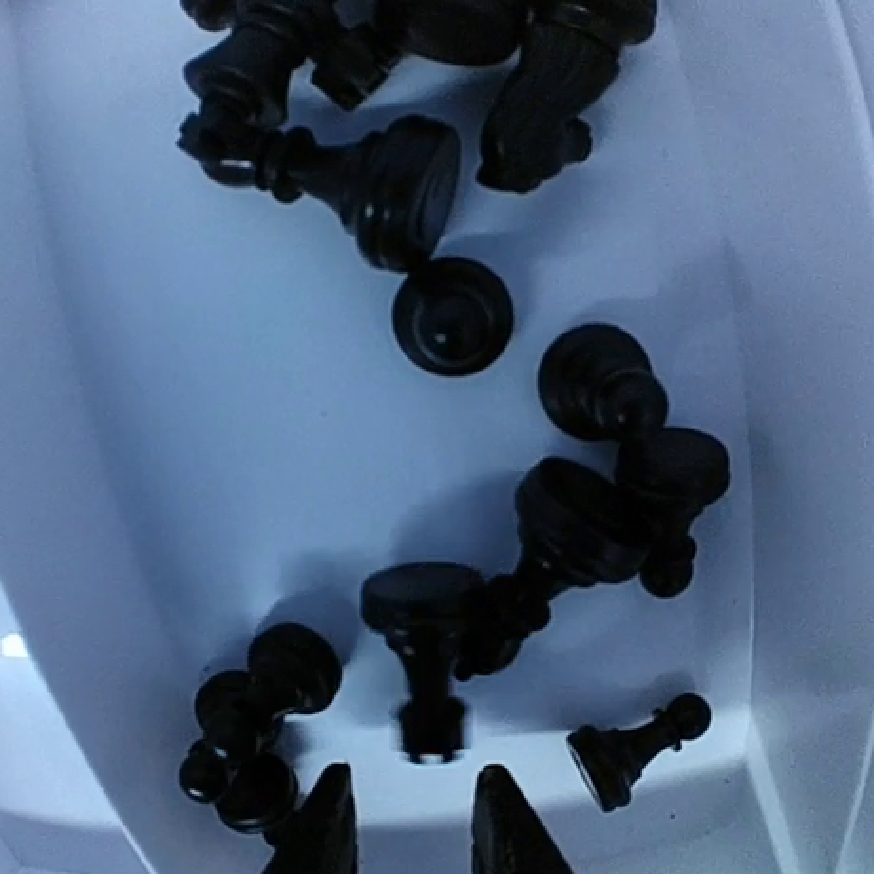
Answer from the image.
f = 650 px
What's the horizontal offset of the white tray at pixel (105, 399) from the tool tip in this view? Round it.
Around 5 cm to the left.
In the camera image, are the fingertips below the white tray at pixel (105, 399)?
Yes.
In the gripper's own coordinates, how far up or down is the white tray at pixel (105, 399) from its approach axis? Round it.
For the arm to point straight at the white tray at pixel (105, 399), its up/down shift in the gripper frame is 6 cm up.
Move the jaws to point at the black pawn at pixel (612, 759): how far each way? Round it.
3 cm to the right and 0 cm up, roughly.
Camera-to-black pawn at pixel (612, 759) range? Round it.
The black pawn at pixel (612, 759) sits about 9 cm away.
